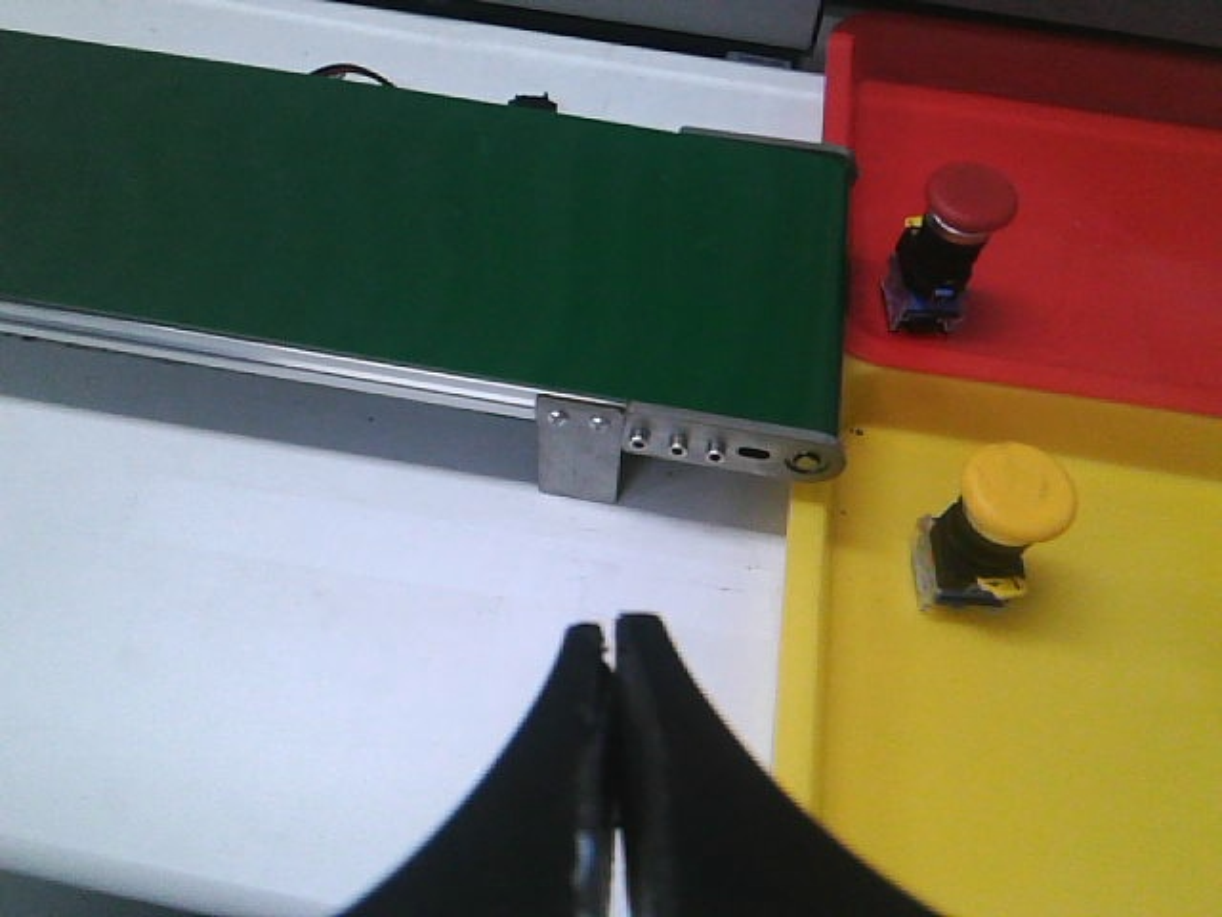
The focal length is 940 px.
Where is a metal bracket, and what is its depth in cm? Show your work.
Position in the image: (579, 430)
Edge pixels: (540, 445), (619, 452)
Apparent size = √((619 − 540)² + (452 − 445)²) = 79 px
Physical size ≈ 3.2 cm
Depth = focal length × physical size ÷ apparent size = 940 × 3.2 ÷ 79 = 38.1 cm
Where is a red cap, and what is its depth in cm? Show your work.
Position in the image: (974, 199)
Edge pixels: (928, 198), (1016, 198)
Apparent size = 1016 − 928 = 88 px
Physical size ≈ 3.6 cm
Depth = focal length × physical size ÷ apparent size = 940 × 3.6 ÷ 88 = 38.5 cm
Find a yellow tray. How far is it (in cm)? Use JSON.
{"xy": [1016, 759], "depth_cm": 34.4}
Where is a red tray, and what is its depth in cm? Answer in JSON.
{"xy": [1096, 291], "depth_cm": 47.0}
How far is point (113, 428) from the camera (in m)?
0.41
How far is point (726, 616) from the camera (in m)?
0.37
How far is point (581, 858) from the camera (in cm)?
6.7
